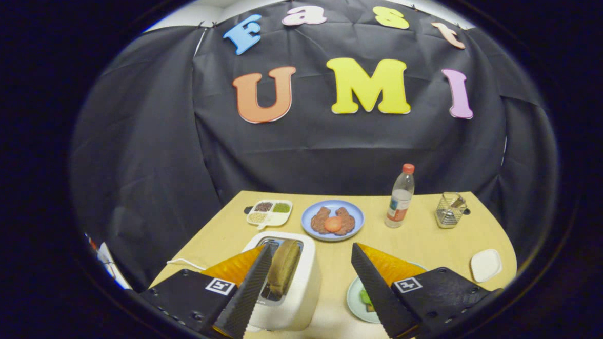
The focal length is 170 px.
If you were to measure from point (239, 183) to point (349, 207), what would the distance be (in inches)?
24.00

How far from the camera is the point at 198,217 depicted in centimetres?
76.6

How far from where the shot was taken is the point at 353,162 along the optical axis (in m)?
0.738

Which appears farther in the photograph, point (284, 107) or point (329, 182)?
point (329, 182)

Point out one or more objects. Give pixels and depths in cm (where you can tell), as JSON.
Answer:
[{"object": "pale plate", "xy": [357, 299]}, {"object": "toaster", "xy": [293, 294], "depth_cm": 14.9}, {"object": "white cable", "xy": [193, 265]}, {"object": "wooden table", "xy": [426, 242], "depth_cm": 33.9}]

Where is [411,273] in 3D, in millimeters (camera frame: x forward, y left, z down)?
(68, -71, 79)

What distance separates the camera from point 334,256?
38.2 centimetres

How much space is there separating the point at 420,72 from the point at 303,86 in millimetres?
583

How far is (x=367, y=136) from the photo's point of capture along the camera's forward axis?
683mm

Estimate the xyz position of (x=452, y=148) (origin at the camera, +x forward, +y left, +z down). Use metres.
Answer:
(0.569, -0.769, -0.131)

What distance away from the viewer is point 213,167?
83.3 centimetres

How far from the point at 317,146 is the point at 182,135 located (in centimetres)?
69.4

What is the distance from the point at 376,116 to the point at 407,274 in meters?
0.721

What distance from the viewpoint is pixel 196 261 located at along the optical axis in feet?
1.181

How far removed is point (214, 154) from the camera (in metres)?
0.815

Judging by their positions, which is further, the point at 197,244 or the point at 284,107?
the point at 284,107

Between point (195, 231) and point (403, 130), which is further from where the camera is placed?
point (195, 231)

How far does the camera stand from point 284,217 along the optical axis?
1.828 ft
